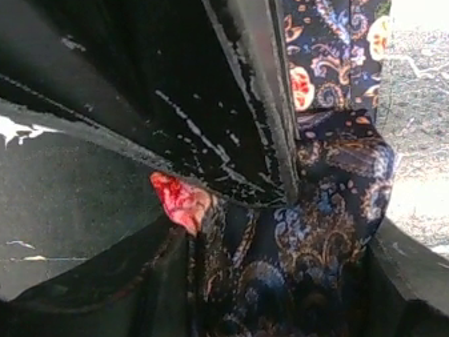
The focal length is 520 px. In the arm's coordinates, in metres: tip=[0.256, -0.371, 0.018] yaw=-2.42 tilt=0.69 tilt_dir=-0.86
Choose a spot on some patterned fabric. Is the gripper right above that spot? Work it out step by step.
Patterned fabric: at (276, 275)
Where the gripper would land: (281, 201)
Error right in the picture: about 0.000 m
Error up in the picture: about -0.004 m
Picture right, in the arm's axes = (cos(yaw), sin(yaw)) = (cos(-2.42), sin(-2.42)) = (-0.751, -0.661)
Picture up, in the arm's axes = (-sin(yaw), cos(yaw)) = (0.661, -0.751)
Move = error right * picture right + error up * picture up = 0.000 * (-0.751, -0.661) + (-0.004) * (0.661, -0.751) = (-0.003, 0.003) m
Goal = tip + move = (0.256, -0.371) + (-0.003, 0.003) = (0.253, -0.368) m
Length of the move = sqrt((-0.003)^2 + 0.003^2) = 0.004 m
Lined up (within 0.02 m)? 0.004 < 0.02, so yes
